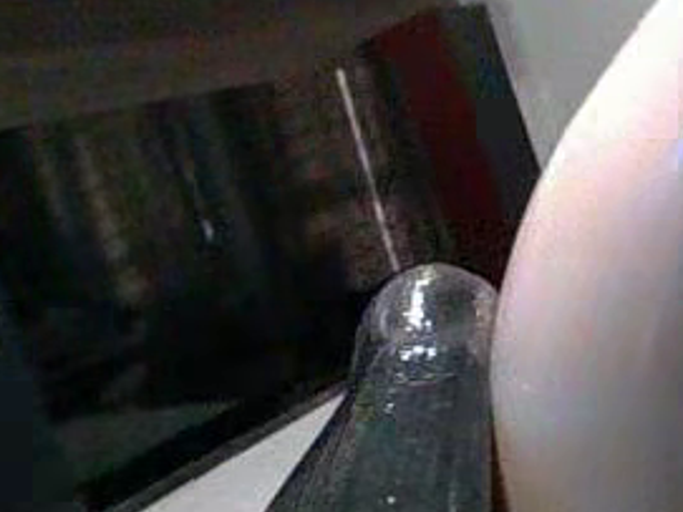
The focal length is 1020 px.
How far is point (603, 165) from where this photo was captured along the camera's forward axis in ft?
0.207

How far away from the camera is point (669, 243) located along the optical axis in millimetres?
60

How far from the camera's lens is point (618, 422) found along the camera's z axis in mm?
63

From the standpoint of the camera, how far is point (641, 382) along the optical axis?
6.2 centimetres
